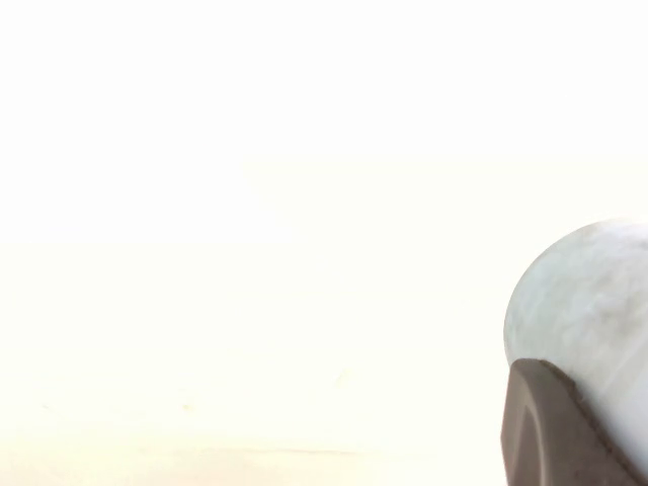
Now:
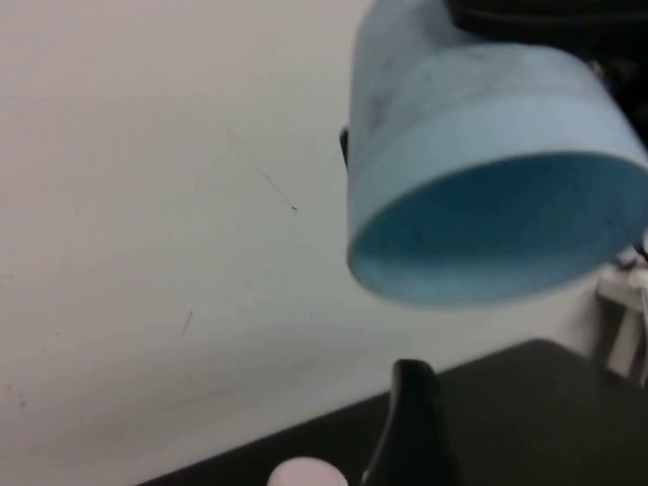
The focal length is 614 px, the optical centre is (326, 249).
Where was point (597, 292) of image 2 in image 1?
out of view
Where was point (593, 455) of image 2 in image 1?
out of view
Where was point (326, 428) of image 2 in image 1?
out of view
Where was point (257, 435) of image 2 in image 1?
out of view
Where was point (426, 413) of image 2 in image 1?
on the gripper
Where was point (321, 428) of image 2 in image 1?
out of view
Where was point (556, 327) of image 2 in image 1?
out of view
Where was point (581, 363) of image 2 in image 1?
out of view
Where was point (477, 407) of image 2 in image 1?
out of view
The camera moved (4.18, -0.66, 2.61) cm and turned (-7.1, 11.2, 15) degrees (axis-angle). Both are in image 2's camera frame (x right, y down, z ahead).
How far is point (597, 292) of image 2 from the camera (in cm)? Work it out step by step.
Same point in image 1: out of view, so can't triangulate
Estimated depth ≈ 101.3 cm
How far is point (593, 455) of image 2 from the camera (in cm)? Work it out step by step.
Same point in image 1: out of view, so can't triangulate
Estimated depth ≈ 72.3 cm
